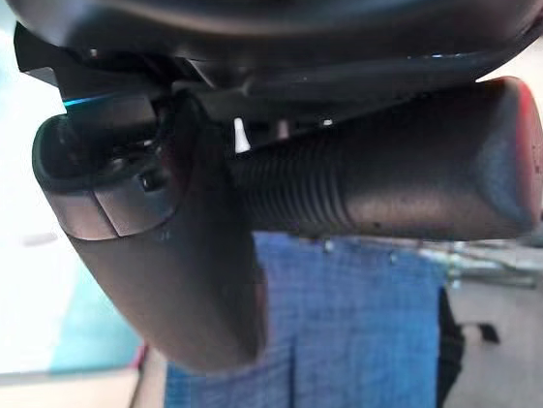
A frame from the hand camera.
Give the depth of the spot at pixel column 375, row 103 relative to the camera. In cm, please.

around 6.3 cm

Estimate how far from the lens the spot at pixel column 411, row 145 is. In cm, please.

around 5.8 cm

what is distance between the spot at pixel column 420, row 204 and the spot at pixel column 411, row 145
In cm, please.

around 1.2 cm

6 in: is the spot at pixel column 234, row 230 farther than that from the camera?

no

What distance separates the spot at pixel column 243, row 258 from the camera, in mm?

around 75 mm

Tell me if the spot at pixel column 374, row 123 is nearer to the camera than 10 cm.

yes

